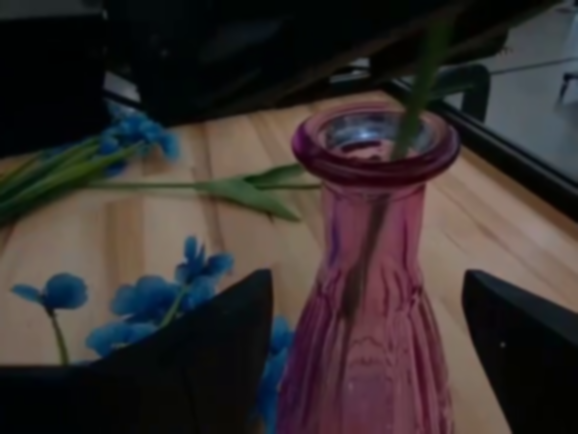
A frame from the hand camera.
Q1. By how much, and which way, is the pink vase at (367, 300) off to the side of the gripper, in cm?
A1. 0.3 centimeters left

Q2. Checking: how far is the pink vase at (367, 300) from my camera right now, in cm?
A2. 9.4 centimeters

